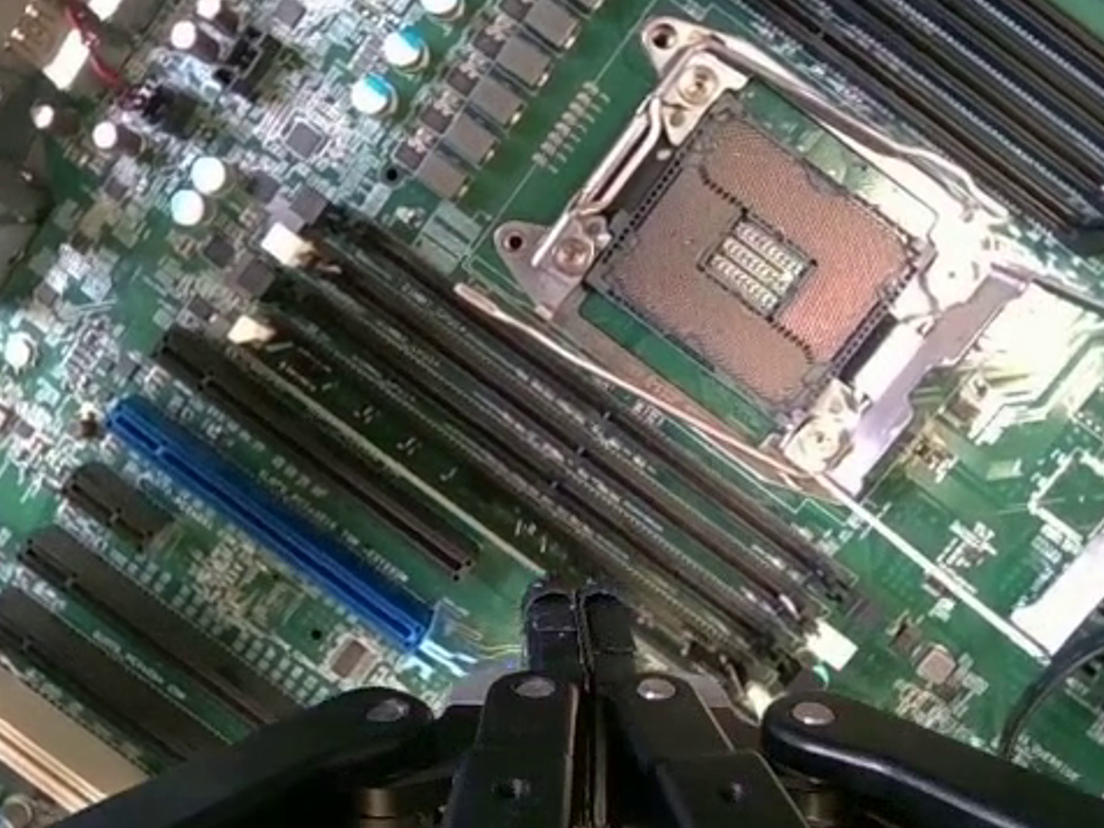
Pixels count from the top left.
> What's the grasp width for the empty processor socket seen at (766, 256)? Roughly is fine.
6 centimeters.
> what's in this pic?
A robot gripper's black jaws are held over a green computer motherboard with an open processor socket and rows of slots.
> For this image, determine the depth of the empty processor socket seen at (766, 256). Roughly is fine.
21 centimeters.
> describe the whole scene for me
It's a close view of a green circuit board, tilted in the frame, with a metal-framed processor socket toward the upper right and long dark memory slots on both sides of it. A blue expansion slot and several dark ones sit at the lower left, with small capacitors and chips toward the upper left. A black two-jaw gripper reaches in from the bottom edge with its jaws together.
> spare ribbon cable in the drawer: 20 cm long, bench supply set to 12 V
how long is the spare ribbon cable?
20 cm
